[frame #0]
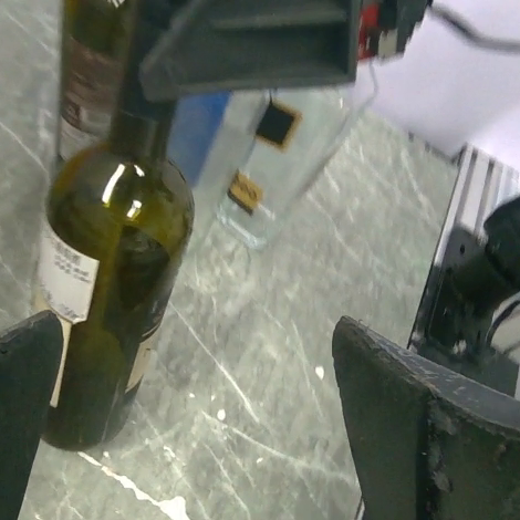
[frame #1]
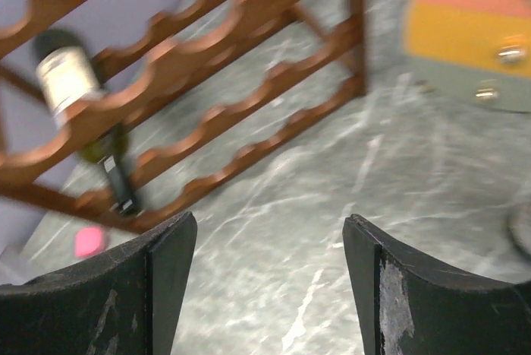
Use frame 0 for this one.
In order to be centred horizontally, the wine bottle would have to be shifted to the right.
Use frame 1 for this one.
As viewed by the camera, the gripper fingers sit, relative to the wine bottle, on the right.
